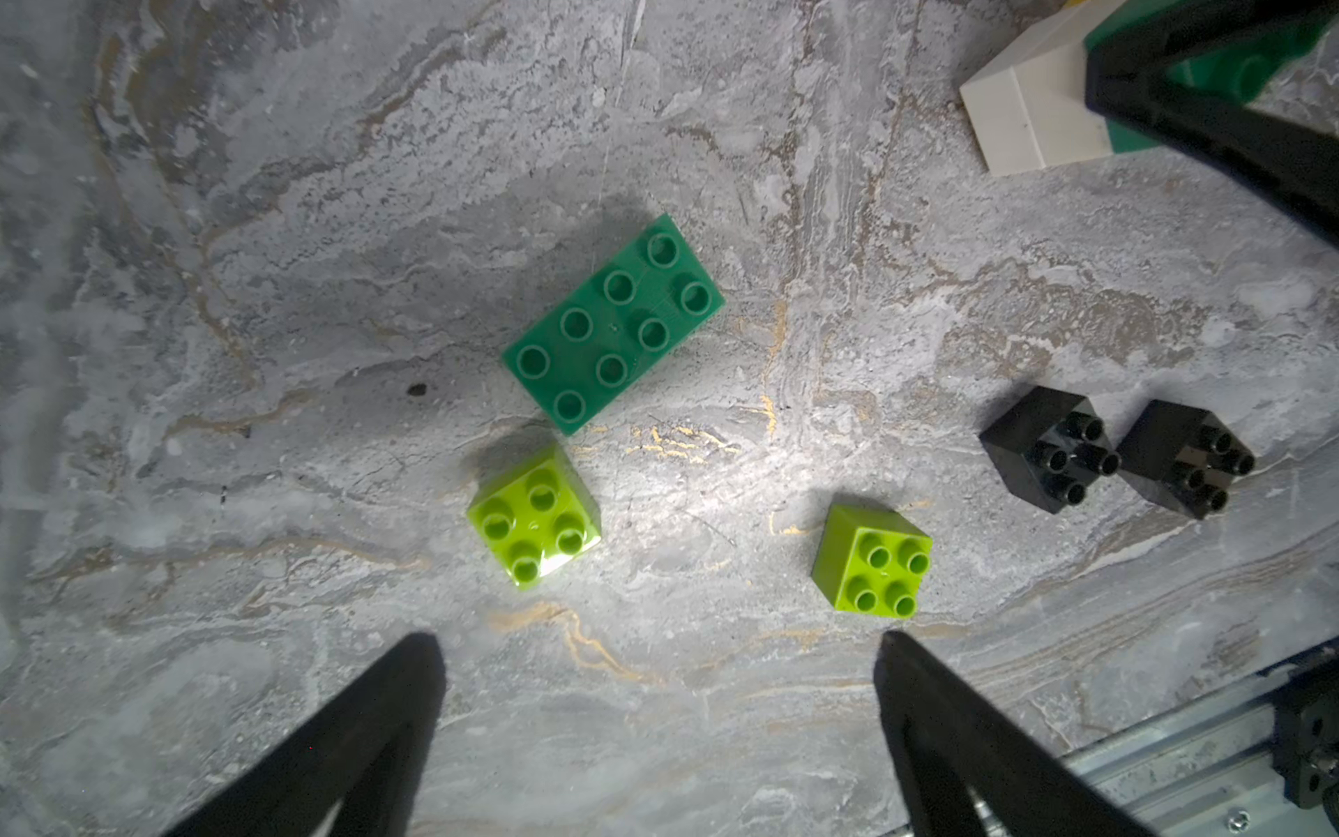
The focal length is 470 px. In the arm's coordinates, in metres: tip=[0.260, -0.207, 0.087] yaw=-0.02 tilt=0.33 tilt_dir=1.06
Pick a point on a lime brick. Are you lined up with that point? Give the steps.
Lime brick: pixel (534, 517)
Where the gripper would land: (627, 510)
Error right in the image ≈ -0.030 m
Error up in the image ≈ 0.008 m
Image right, in the arm's axes = (cos(yaw), sin(yaw)) = (cos(-0.02), sin(-0.02)) = (1.000, -0.020)
Image up, in the arm's axes = (-sin(yaw), cos(yaw)) = (0.020, 1.000)
Move = error right * image right + error up * image up = -0.030 * (1.000, -0.020) + 0.008 * (0.020, 1.000) = (-0.030, 0.009) m
Target = tip + move = (0.260, -0.207) + (-0.030, 0.009) = (0.230, -0.198) m
Distance to move = sqrt((-0.030)^2 + 0.009^2) = 0.031 m
Lined up (within 0.02 m)? 0.031 >= 0.02, so no
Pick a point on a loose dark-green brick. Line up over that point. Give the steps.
Loose dark-green brick: pixel (614, 323)
Where the gripper would land: (627, 510)
Error right in the image ≈ -0.005 m
Error up in the image ≈ 0.063 m
Image right, in the arm's axes = (cos(yaw), sin(yaw)) = (cos(-0.02), sin(-0.02)) = (1.000, -0.020)
Image up, in the arm's axes = (-sin(yaw), cos(yaw)) = (0.020, 1.000)
Move = error right * image right + error up * image up = -0.005 * (1.000, -0.020) + 0.063 * (0.020, 1.000) = (-0.004, 0.063) m
Target = tip + move = (0.260, -0.207) + (-0.004, 0.063) = (0.256, -0.144) m
Distance to move = sqrt((-0.004)^2 + 0.063^2) = 0.063 m
Already lined up (within 0.02 m)? 0.063 >= 0.02, so no
